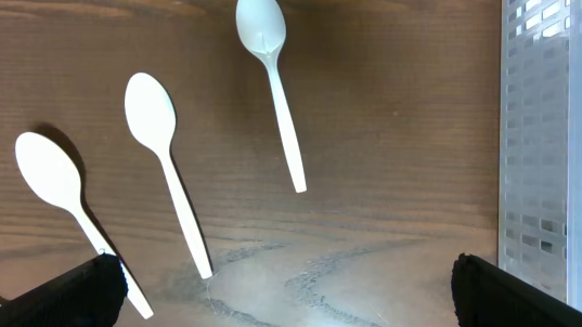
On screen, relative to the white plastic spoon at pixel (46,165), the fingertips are lower.
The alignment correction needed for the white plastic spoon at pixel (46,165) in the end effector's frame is 18 cm left and 6 cm down.
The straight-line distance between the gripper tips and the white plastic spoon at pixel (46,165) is 25 cm.
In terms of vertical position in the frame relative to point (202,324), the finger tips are further up.
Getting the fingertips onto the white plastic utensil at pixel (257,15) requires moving 2 cm left, 5 cm up and 22 cm forward.
